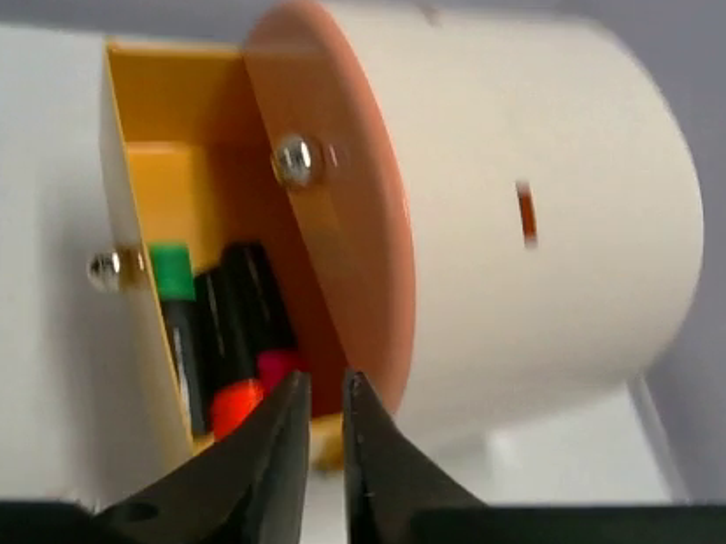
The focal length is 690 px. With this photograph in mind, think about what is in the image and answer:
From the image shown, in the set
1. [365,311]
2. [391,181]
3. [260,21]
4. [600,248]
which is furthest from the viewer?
[260,21]

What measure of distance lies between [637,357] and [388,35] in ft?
0.63

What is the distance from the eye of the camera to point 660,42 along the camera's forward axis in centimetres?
59.3

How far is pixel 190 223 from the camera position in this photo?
1.285 ft

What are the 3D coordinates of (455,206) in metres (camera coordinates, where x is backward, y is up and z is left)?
(-0.260, 0.024, -0.034)

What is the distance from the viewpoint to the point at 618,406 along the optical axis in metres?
0.55

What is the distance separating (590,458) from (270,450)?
47.0 centimetres

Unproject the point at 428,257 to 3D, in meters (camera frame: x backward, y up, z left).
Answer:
(-0.252, 0.005, -0.024)

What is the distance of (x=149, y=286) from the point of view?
28.8 centimetres

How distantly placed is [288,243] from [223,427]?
0.12 m

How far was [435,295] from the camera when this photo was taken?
255mm

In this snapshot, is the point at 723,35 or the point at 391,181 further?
the point at 723,35

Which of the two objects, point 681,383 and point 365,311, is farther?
point 681,383

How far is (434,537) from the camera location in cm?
3.3

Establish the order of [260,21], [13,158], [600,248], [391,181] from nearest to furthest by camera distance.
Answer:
[391,181]
[600,248]
[260,21]
[13,158]

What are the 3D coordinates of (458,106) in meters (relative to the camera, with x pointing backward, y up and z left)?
(-0.278, 0.066, -0.038)

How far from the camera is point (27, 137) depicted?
1.667ft

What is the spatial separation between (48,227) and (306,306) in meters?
0.22

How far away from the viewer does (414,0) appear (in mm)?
680

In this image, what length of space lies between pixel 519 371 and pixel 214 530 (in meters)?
0.24

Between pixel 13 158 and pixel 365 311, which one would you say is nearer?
pixel 365 311

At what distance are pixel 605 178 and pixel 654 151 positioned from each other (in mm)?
36

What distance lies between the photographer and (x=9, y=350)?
1.377 feet
